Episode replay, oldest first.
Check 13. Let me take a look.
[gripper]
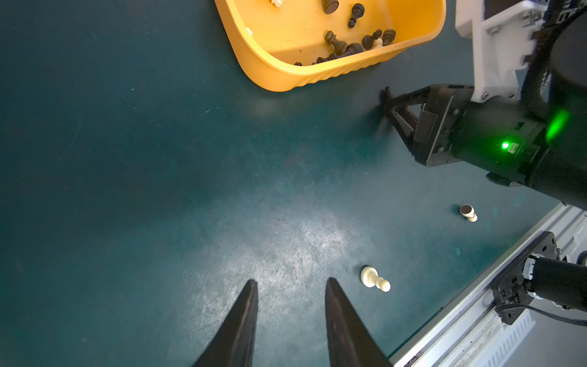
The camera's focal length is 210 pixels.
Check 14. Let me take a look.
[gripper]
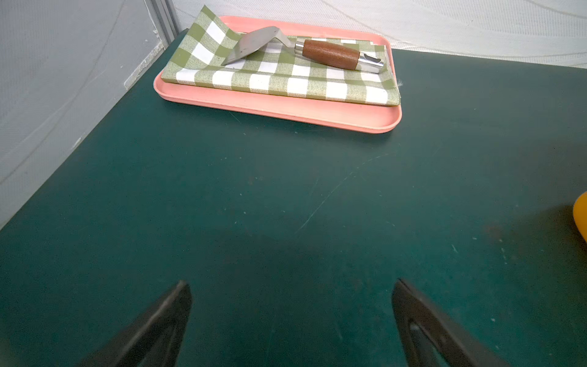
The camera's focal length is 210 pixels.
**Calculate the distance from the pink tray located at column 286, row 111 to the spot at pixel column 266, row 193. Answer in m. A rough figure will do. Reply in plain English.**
Roughly 0.10 metres in a straight line.

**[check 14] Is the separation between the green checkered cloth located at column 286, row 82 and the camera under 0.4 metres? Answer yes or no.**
Yes.

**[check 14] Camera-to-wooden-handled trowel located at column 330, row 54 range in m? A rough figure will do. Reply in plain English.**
Around 0.28 metres.

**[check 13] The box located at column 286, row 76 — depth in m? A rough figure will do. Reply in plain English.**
Estimated at 0.17 metres.

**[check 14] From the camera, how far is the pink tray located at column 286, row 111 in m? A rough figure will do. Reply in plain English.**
0.24 metres or so.

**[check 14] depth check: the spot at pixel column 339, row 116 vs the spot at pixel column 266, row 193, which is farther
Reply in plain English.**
The spot at pixel column 339, row 116 lies farther out.

